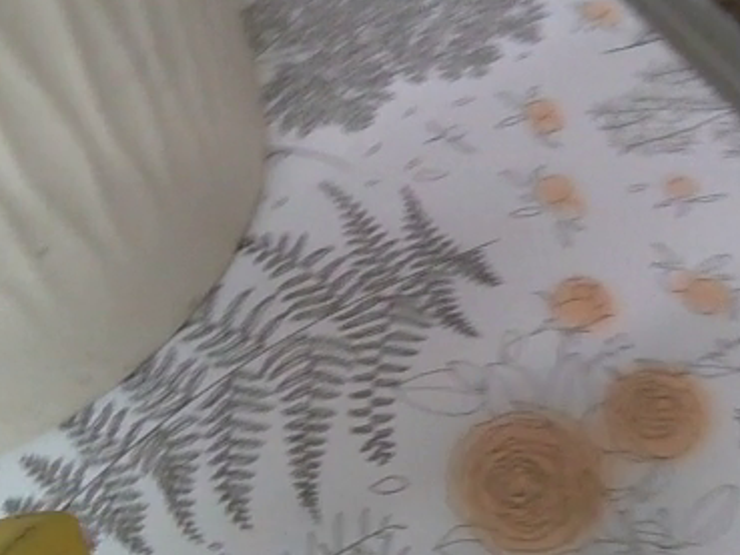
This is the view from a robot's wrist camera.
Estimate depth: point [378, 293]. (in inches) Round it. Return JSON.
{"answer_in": 10}
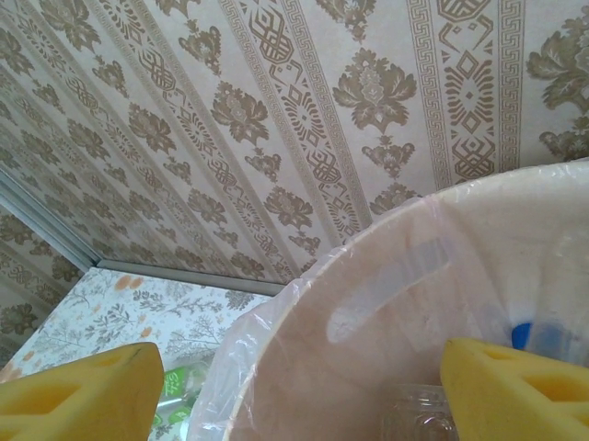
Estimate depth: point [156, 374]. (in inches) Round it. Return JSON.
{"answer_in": 4}
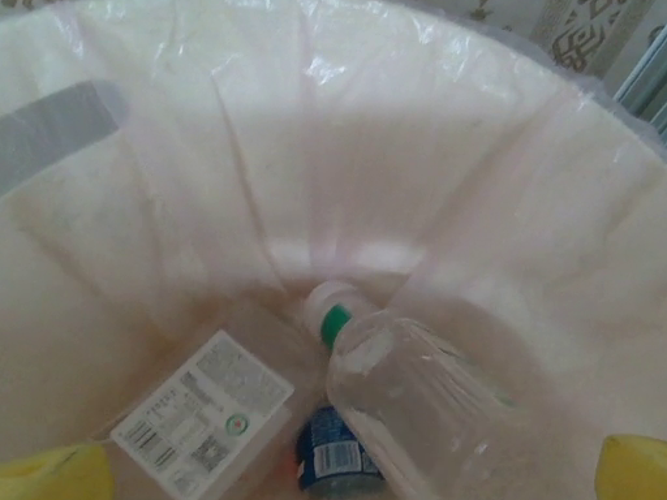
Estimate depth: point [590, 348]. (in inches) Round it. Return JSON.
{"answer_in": 7}
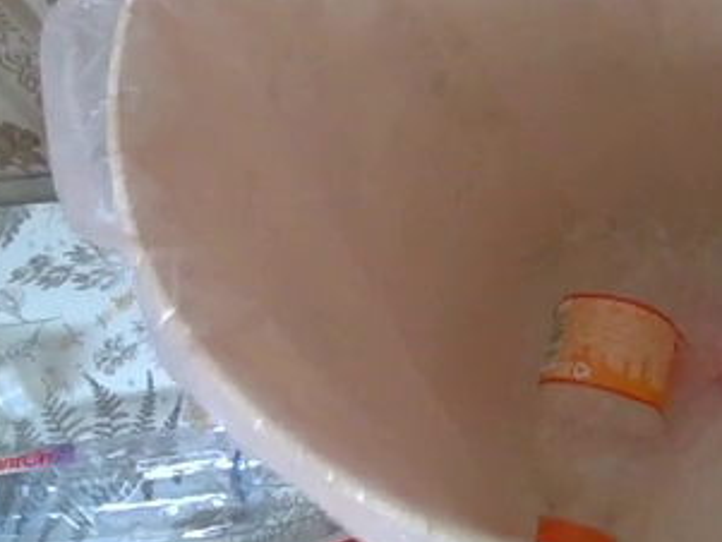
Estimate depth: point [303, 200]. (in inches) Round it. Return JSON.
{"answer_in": 11}
